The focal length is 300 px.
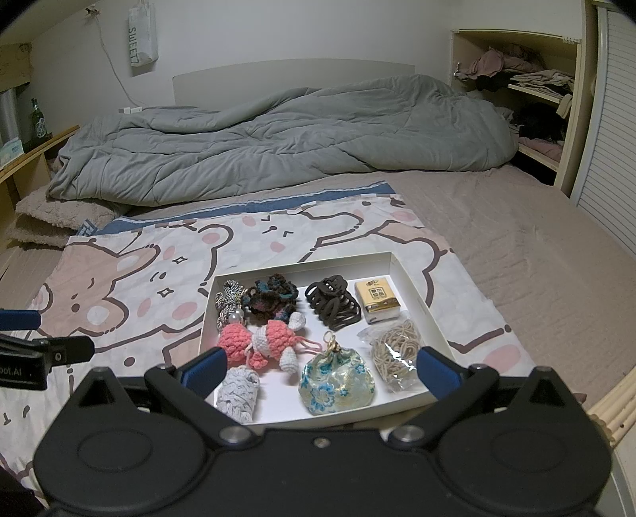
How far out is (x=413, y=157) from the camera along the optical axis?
923mm

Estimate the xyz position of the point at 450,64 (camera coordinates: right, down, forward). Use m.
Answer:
(0.665, -1.123, 1.168)

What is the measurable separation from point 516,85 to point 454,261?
100.6 cm

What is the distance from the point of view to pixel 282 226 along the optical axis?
67.8 cm

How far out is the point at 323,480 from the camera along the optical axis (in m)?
0.043

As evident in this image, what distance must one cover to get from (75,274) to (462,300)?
2.839ft

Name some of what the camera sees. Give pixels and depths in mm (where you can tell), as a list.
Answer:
- floral pouch (338, 384): 335 mm
- white shallow box (417, 296): 426 mm
- dark scrunchie (272, 300): 432 mm
- rumpled grey duvet (278, 139): 931 mm
- striped cord (229, 300)
- low wooden shelf (28, 155)

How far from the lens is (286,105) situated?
1051 millimetres

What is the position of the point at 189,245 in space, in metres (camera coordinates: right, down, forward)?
(-0.309, -0.072, 0.627)

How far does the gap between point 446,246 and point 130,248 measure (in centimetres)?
73.1

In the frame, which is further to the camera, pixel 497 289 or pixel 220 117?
pixel 220 117

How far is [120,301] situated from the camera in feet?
1.619

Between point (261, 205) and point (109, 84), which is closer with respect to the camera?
point (261, 205)

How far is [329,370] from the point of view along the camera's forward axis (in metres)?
0.356

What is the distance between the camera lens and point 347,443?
0.174 feet

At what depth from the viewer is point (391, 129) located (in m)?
0.962

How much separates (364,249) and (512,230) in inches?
16.36

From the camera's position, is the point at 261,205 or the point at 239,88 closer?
the point at 261,205
